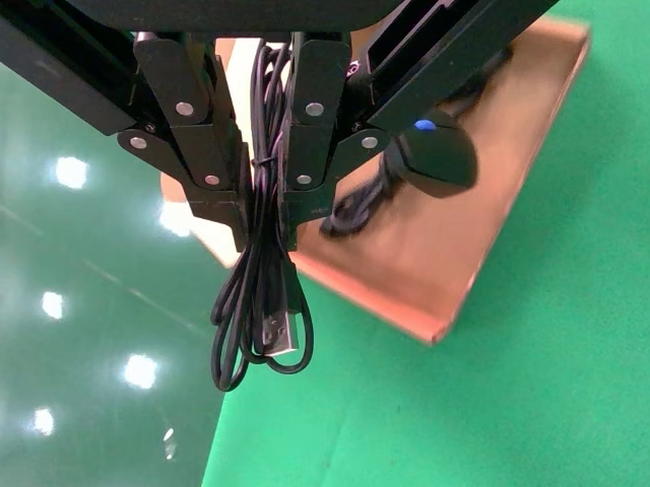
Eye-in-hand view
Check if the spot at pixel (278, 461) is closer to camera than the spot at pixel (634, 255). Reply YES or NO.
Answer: NO
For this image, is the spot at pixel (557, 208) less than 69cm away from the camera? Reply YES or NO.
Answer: YES
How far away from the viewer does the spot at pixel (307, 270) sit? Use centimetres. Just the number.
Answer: 40.2
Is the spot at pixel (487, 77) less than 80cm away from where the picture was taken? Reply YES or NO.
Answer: YES
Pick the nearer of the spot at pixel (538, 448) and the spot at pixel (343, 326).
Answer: spot at pixel (538, 448)
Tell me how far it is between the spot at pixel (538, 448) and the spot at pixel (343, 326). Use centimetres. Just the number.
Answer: 19.1
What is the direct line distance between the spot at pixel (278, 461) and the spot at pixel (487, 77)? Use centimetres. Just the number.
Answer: 44.5
